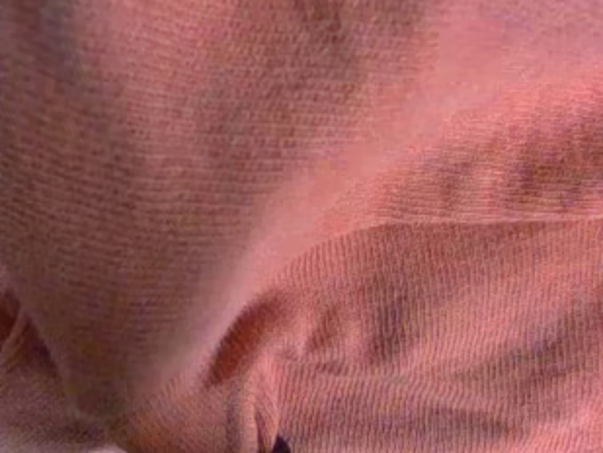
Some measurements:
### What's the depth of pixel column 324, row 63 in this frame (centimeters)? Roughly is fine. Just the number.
7

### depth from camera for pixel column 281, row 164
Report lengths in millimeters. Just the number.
71

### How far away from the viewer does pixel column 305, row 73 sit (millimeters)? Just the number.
68

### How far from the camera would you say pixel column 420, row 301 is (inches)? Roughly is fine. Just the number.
3

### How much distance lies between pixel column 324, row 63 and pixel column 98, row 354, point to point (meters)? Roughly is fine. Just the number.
0.04

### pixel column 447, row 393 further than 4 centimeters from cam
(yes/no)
yes

